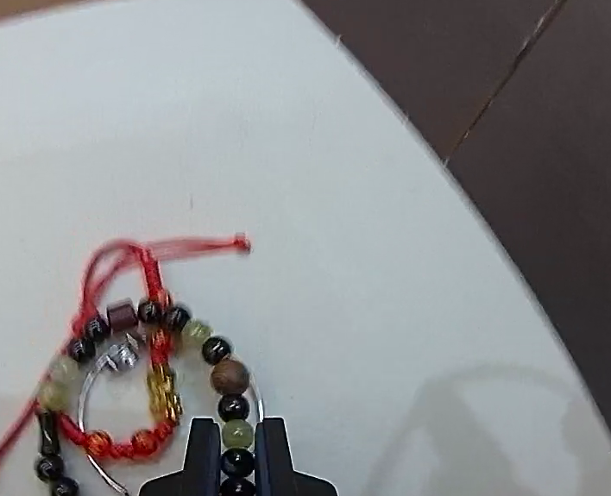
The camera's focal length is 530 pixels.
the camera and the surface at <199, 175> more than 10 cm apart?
Yes.
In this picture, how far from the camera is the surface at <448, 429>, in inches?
About 6.0 in.
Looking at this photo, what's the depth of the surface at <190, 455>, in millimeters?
About 97 mm.
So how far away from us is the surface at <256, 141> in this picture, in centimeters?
About 19.1 cm.
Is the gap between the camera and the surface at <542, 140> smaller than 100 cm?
Yes.
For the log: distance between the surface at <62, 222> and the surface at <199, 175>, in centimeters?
About 4.9 cm.
